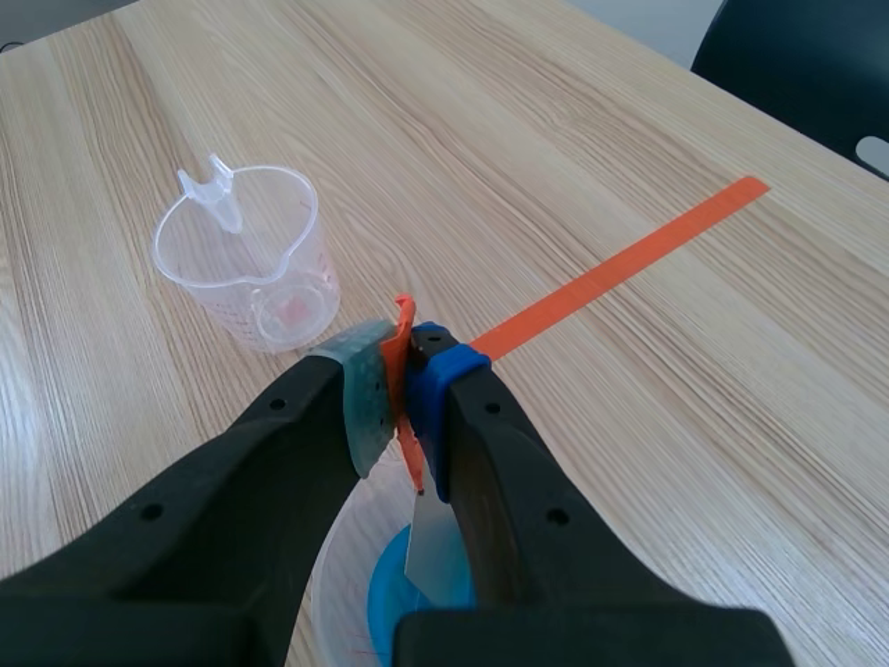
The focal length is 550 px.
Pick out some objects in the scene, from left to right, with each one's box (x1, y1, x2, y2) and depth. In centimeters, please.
1. clear plastic measuring cup: [153, 156, 340, 352], 36.0 cm
2. orange tape strip: [471, 176, 770, 360], 34.5 cm
3. black chair: [692, 0, 889, 178], 52.7 cm

